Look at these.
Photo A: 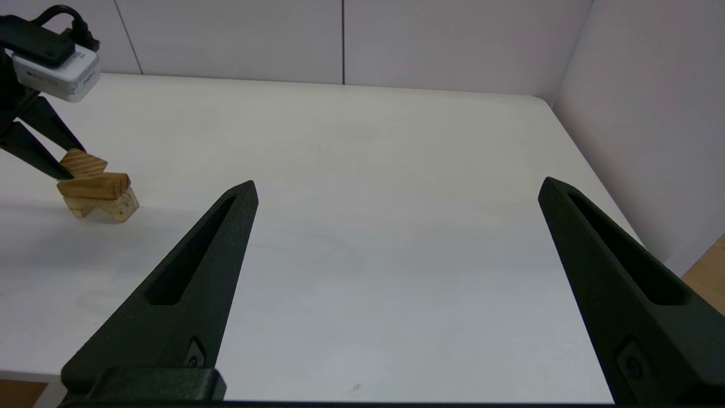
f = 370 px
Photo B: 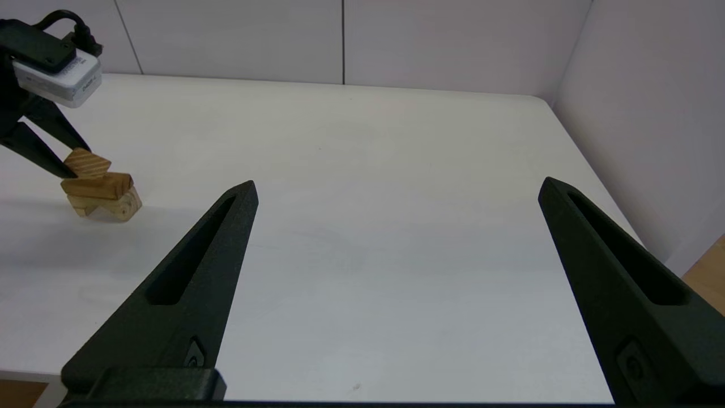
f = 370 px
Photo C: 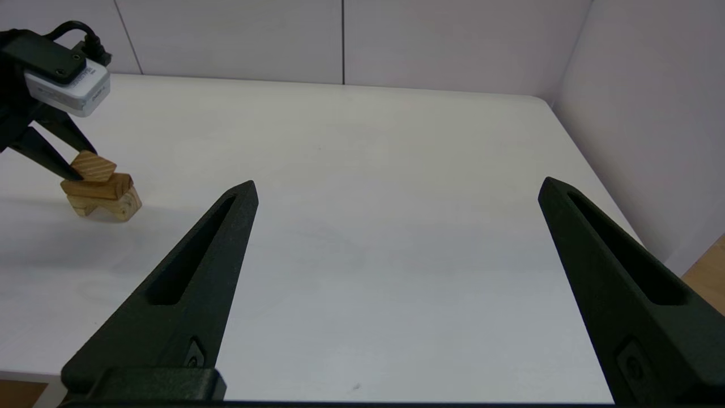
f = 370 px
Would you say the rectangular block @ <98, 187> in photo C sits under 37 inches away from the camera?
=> yes
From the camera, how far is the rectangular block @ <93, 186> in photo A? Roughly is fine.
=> 16 inches
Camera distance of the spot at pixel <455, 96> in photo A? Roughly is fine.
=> 28 inches
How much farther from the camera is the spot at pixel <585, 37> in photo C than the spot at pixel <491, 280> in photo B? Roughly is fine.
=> 9 inches
